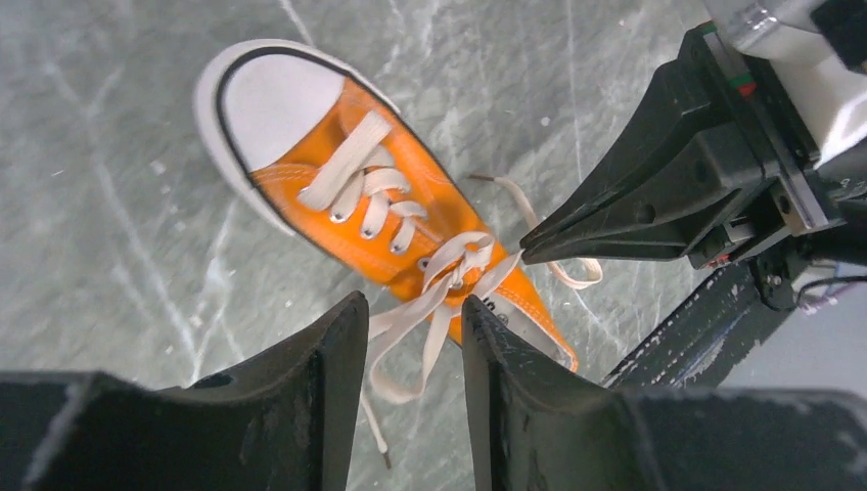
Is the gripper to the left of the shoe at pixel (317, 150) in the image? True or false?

False

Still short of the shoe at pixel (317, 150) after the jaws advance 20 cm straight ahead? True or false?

False

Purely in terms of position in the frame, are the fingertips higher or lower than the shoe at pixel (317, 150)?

Lower

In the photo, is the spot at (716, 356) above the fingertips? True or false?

False

